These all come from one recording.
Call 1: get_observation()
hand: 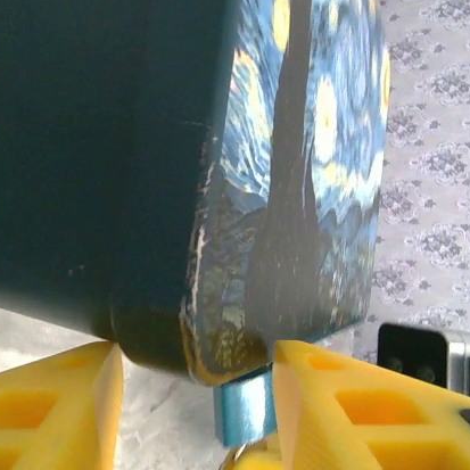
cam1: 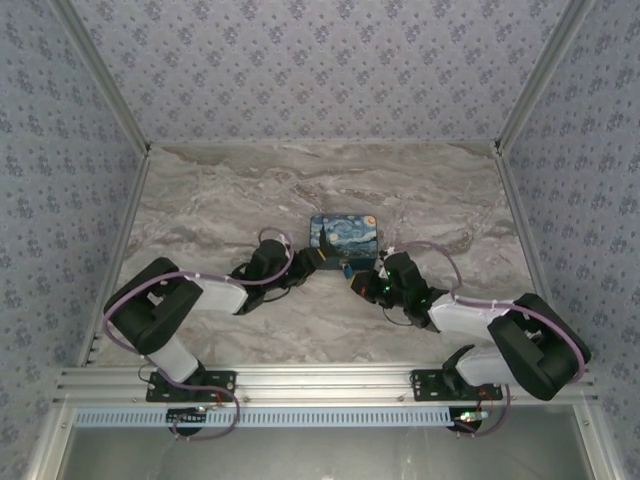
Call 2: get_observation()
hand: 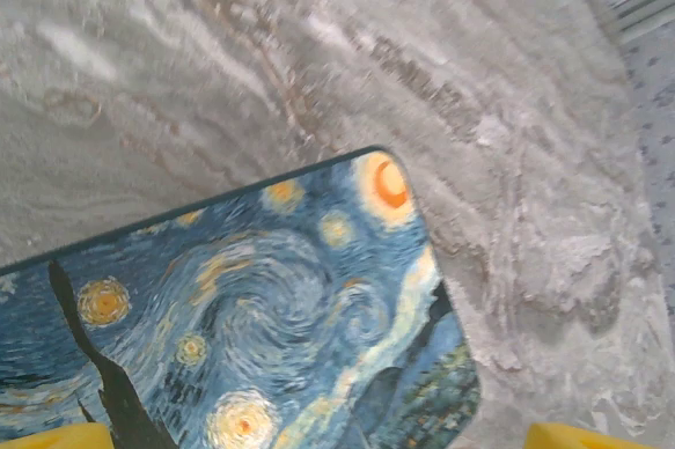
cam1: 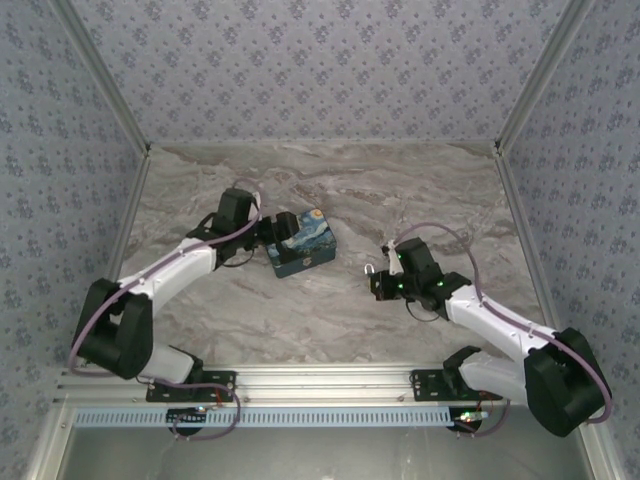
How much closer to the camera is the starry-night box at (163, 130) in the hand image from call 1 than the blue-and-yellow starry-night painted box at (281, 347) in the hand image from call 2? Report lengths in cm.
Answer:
8.0 cm
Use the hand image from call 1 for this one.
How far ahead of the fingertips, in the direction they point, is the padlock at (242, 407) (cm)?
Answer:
roughly 2.5 cm
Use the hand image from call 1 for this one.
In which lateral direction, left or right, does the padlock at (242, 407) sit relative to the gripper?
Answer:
right
